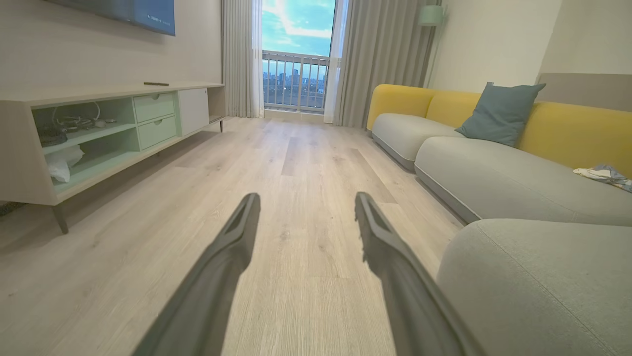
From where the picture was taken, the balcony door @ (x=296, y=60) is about 12.2 feet away.
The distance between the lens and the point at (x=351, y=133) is 10.6 feet.
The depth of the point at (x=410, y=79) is 12.1 feet.
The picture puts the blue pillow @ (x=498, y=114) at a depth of 5.4 feet.
